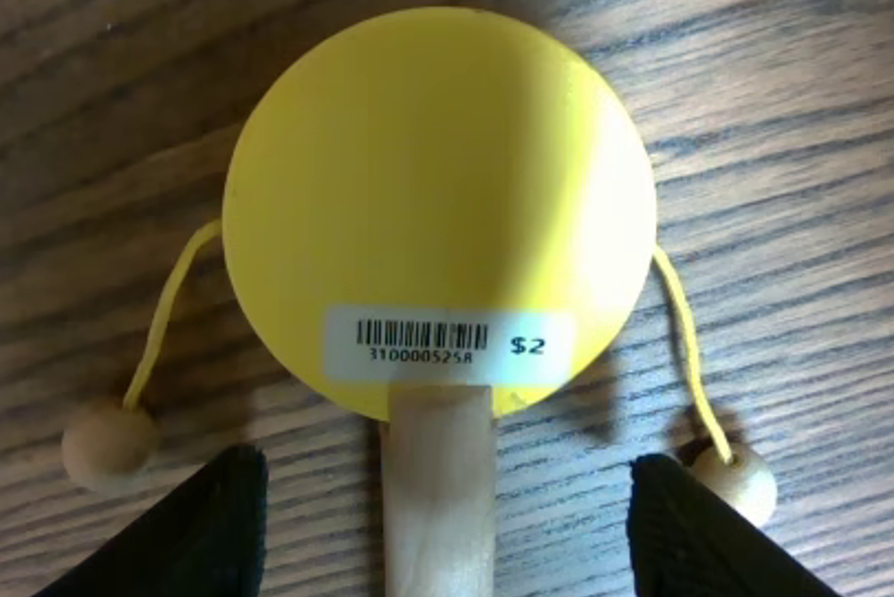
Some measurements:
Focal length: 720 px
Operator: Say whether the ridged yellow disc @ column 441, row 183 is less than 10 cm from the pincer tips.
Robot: Yes.
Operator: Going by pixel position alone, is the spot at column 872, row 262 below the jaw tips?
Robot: No.
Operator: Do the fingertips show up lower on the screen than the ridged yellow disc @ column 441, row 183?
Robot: Yes.
